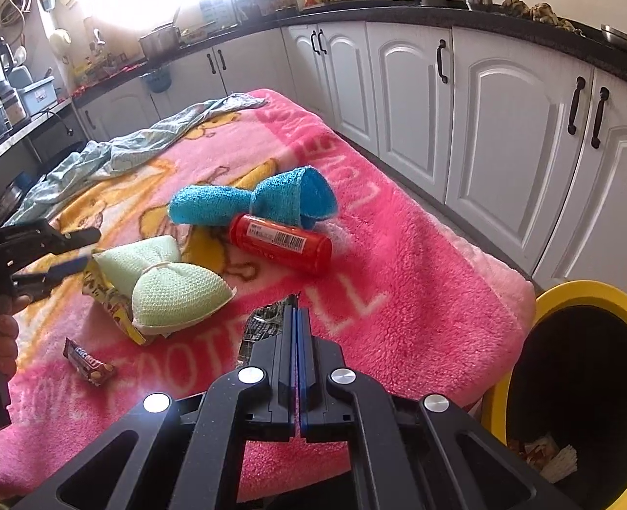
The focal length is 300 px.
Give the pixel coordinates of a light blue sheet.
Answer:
[127,151]

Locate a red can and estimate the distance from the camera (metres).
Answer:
(281, 244), 0.239 metres

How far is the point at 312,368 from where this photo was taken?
8.7cm

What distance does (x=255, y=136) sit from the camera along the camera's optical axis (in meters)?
0.47

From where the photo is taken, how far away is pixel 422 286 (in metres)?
0.21

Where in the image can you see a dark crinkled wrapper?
[261,329]

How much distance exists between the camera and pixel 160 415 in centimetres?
6.0

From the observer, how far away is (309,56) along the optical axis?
1.30 m

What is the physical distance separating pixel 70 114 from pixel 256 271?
5.523 ft

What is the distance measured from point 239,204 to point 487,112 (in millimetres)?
687

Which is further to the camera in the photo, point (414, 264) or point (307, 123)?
point (307, 123)

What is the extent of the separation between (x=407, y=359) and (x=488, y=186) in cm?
75.0

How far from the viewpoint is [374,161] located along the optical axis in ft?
4.28

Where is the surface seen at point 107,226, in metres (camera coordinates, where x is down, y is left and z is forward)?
(-0.038, 0.300, 0.361)

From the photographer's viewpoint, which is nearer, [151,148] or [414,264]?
[414,264]

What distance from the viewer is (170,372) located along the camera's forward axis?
7.85 inches

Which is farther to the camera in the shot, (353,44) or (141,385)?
(353,44)

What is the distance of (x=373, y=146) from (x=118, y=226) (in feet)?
3.67

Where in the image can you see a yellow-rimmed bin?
(591, 300)

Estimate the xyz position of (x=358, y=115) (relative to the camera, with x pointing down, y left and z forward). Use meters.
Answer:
(-0.616, -0.206, 1.217)

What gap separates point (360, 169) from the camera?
343 mm
